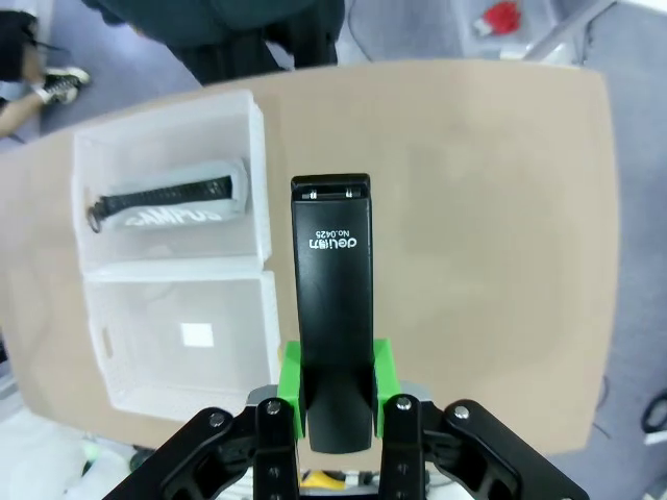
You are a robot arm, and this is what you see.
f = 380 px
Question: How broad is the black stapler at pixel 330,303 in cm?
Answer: 2.4 cm

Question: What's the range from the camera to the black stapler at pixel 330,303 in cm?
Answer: 12.1 cm

